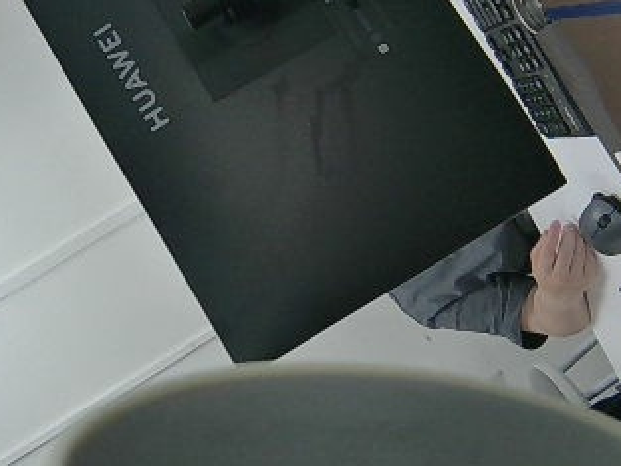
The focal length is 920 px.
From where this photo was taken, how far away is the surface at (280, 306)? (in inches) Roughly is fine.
29 in
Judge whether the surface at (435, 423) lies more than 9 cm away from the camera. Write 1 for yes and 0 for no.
1
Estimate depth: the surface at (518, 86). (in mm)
1105 mm
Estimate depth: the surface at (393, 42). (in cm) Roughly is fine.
78 cm
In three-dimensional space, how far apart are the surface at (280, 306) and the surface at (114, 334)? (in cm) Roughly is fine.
195 cm
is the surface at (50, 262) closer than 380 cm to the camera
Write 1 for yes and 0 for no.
1
